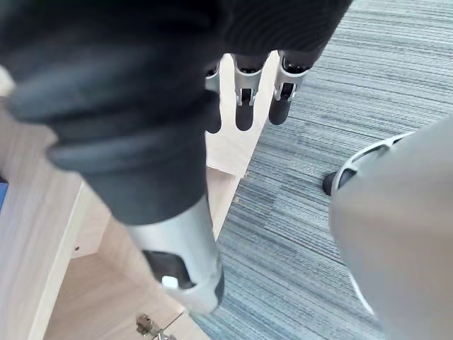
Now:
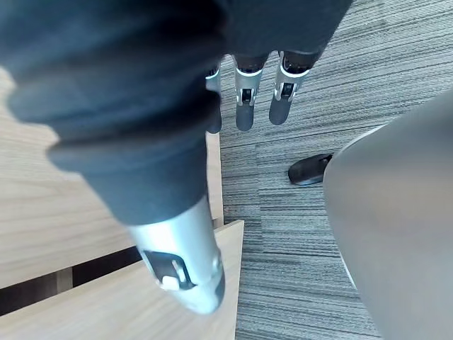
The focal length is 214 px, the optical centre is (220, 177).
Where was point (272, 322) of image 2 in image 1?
[244, 293]
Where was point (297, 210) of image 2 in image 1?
[317, 202]
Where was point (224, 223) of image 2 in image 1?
[239, 187]
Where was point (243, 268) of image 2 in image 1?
[237, 233]
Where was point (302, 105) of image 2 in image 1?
[373, 102]
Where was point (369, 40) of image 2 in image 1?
out of view
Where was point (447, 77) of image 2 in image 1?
out of view
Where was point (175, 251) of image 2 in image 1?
on the gripper
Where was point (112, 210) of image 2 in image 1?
on the gripper
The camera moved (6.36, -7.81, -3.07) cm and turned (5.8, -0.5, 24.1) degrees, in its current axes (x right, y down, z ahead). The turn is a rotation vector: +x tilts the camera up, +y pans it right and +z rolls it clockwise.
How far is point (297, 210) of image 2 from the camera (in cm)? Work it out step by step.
In image 1: (317, 202)
Lens distortion: small
Corrected for the turn = (317, 202) rotated by (-5.8, 0.5, -24.1) degrees = (326, 181)
Disparity in x = 326 − 297 = 29 px
Pixels from centre = 326 − 220 = 106 px
Depth = (focal length × move right − pixels from centre × move ahead) ÷ disparity = (214 × 6.36 − 106 × (-3.07)) ÷ 29 = (1361.04 − (-325.42)) ÷ 29 = 1686.46 ÷ 29 = 58.2 cm
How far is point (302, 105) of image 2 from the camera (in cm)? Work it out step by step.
In image 1: (373, 102)
Lens distortion: small
Corrected for the turn = (373, 102) rotated by (-5.8, 0.5, -24.1) degrees = (331, 71)
Disparity in y = 71 − 105 = -34 px
Pixels from centre = 71 − 177 = -106 px
Depth = (focal length × move down − pixels from centre × move ahead) ÷ disparity = (214 × (-7.81) − (-106) × (-3.07)) ÷ (-34) = (-1671.34 − 325.42) ÷ (-34) = -1996.76 ÷ (-34) = 58.7 cm
